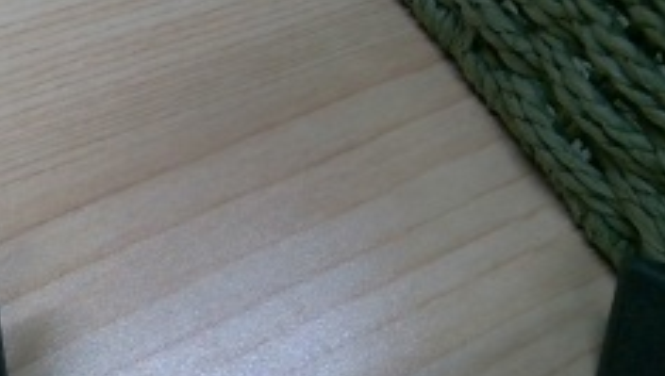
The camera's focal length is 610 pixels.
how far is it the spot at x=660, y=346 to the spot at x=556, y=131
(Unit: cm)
4.8 cm.
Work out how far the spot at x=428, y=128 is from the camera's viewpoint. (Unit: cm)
13.4 cm.
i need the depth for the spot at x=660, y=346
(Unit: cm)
8.5 cm.
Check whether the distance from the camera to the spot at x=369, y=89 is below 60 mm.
No.
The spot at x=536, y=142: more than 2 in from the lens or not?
Yes.
